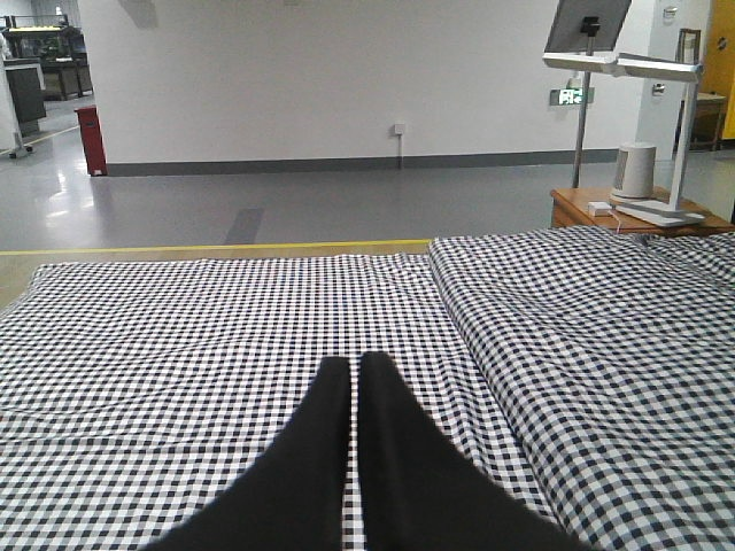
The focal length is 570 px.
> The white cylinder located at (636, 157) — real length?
0.17 m.
